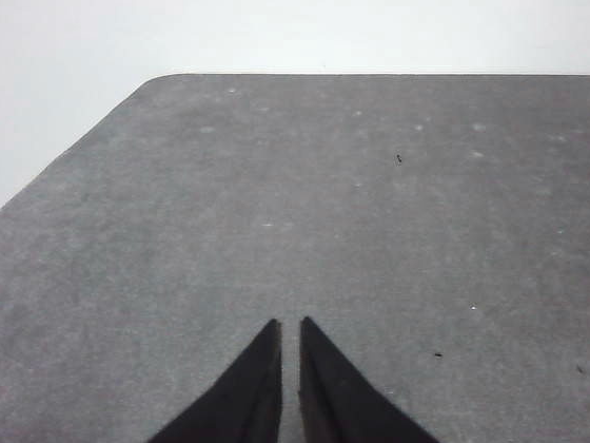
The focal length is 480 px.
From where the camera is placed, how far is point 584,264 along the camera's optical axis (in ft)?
1.077

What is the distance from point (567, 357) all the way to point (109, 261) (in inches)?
11.58

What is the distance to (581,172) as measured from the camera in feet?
1.431

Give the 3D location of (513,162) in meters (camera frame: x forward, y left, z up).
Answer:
(0.455, -0.206, 0.055)

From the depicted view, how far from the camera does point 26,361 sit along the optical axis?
26.7 centimetres

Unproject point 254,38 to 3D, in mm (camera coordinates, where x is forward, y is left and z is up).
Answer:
(682, 58, 261)

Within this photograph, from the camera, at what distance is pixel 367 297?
30.4 centimetres

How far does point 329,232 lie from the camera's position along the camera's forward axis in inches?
14.40

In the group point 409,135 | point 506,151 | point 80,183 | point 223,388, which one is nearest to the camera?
point 223,388

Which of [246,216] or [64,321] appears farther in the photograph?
[246,216]

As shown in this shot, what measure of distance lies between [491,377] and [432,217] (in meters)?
0.153

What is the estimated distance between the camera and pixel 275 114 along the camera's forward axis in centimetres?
57.7

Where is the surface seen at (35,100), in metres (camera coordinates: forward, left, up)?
(0.745, 0.404, 0.188)

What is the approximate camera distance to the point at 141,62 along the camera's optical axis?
2.323 ft

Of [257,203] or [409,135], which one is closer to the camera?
[257,203]

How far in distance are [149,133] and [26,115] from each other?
0.352m

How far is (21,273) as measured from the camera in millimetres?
331

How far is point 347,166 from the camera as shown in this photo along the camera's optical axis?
18.00 inches

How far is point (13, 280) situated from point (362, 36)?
539 mm

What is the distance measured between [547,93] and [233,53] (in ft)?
1.401

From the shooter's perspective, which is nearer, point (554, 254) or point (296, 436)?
point (296, 436)

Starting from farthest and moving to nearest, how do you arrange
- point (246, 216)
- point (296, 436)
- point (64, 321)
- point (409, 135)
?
point (409, 135) > point (246, 216) > point (64, 321) > point (296, 436)

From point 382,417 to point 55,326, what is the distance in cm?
26.6
